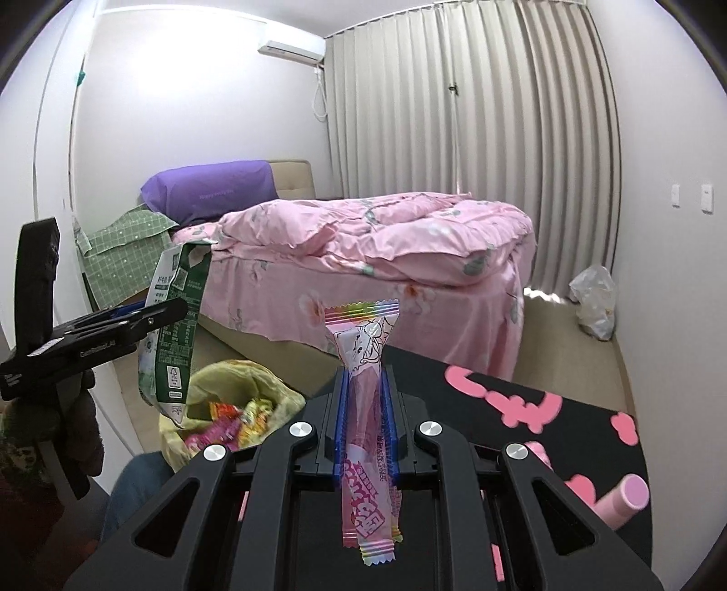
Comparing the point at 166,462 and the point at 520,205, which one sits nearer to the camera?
the point at 166,462

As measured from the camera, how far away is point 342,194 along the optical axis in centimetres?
278.4

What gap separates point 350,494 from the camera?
8.6 centimetres

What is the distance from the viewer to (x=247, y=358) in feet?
4.293

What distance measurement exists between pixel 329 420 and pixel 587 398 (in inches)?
53.50

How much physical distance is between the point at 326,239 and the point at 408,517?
2.244ft

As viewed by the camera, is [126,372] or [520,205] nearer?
[126,372]

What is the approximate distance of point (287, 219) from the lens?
73.8cm

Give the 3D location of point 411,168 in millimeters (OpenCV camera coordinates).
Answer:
(421, -1226, 2274)

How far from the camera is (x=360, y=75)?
2.088m

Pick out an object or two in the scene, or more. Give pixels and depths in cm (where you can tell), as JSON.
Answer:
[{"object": "yellow plastic trash bag", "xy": [236, 390], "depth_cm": 44.7}, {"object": "long pink candy wrapper", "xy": [365, 409], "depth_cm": 10.1}, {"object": "pink cylindrical stick", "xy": [625, 495]}]

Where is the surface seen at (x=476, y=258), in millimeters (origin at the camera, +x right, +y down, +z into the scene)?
(198, -84, 463)

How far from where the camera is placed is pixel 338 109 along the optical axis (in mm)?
2392

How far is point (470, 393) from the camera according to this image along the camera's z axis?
15.47 inches

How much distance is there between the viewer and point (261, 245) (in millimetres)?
882

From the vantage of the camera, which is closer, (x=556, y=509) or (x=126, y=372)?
(x=556, y=509)

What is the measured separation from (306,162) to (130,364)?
7.683 ft

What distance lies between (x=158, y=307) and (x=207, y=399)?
307 millimetres
